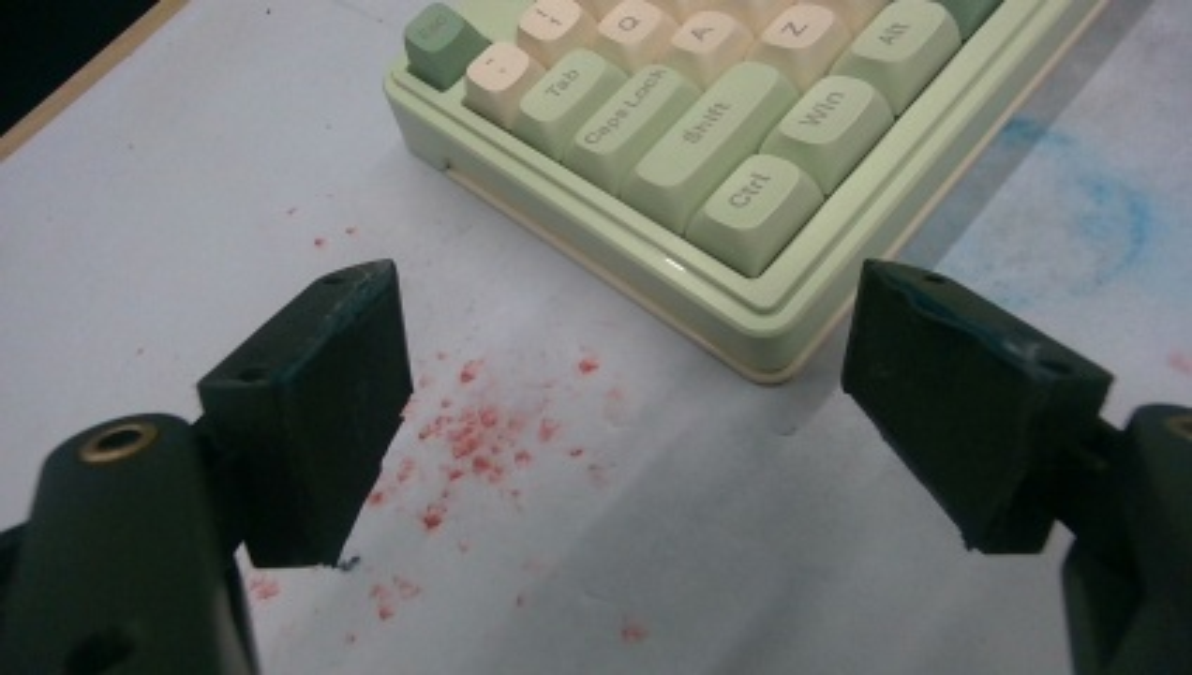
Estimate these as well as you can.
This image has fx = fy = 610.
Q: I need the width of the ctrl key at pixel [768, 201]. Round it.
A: about 0.02 metres
